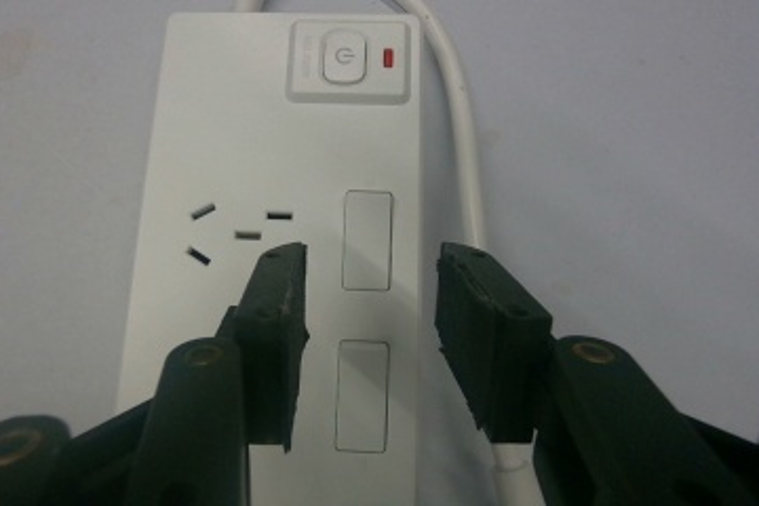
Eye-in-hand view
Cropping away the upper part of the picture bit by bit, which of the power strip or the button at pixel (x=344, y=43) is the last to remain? the power strip
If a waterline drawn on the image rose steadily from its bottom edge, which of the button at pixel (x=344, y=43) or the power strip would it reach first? the power strip
